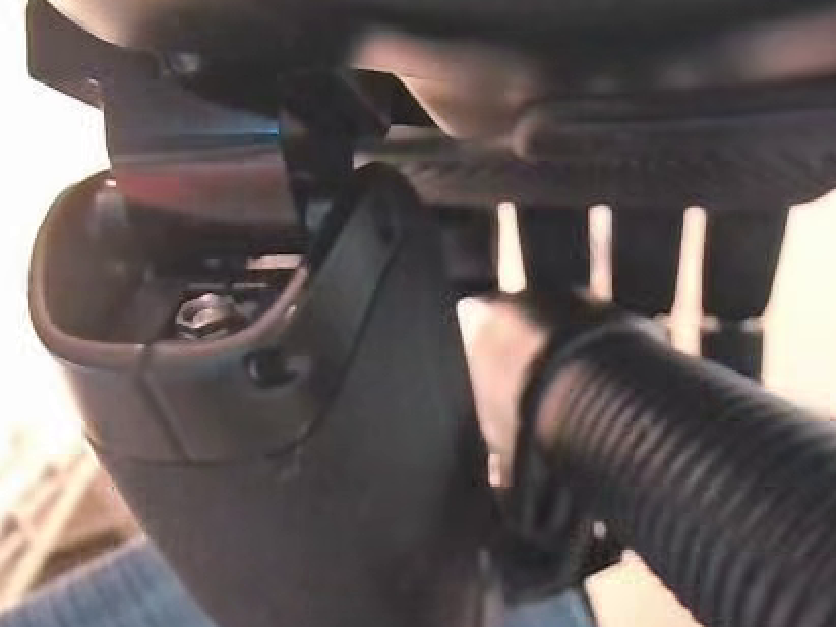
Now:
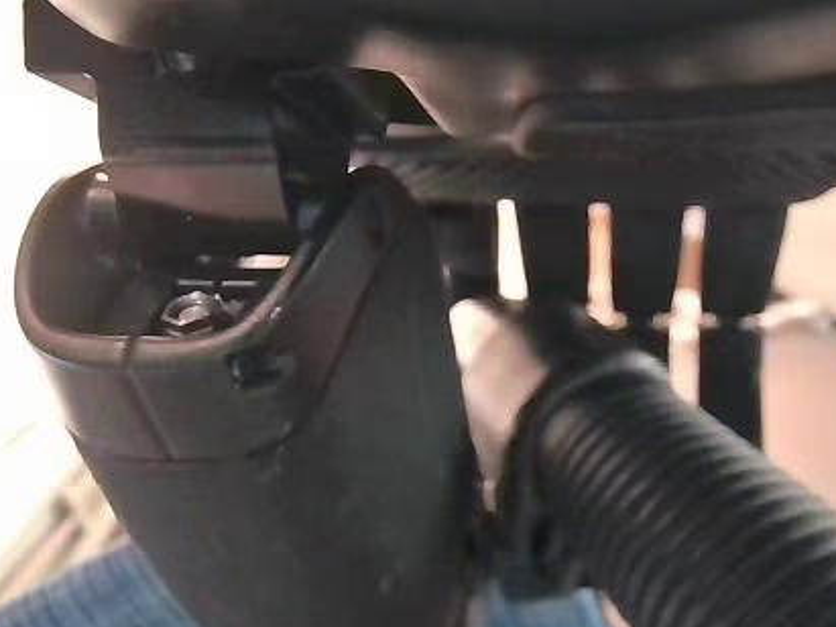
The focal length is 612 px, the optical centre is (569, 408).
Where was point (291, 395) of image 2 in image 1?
on the gripper
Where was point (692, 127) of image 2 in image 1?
on the gripper
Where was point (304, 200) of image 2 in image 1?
on the gripper
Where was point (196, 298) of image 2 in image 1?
moved
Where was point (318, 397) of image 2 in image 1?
on the gripper
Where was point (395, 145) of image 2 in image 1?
on the gripper
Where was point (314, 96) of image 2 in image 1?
on the gripper
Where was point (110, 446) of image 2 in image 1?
on the gripper
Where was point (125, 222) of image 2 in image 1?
on the gripper
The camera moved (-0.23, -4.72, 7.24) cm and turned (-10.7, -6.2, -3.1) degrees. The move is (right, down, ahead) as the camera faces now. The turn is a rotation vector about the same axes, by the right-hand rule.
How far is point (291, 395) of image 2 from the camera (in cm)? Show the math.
In image 1: it moves with the camera, so can't triangulate
Depth by eye ≈ 6.2 cm
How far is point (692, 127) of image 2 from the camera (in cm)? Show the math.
In image 1: it moves with the camera, so can't triangulate
Depth by eye ≈ 6.4 cm
